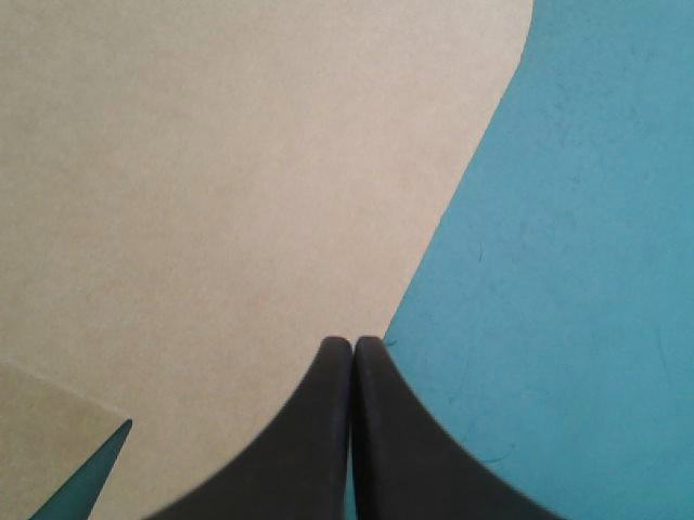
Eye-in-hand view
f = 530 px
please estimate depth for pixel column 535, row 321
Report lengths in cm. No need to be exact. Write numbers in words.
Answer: Thirty-one centimetres
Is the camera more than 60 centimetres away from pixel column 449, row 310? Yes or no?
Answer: No
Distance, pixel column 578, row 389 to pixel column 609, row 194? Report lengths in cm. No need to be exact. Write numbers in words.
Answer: Eleven centimetres
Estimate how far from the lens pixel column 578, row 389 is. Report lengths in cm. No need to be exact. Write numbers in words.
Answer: Thirty-one centimetres
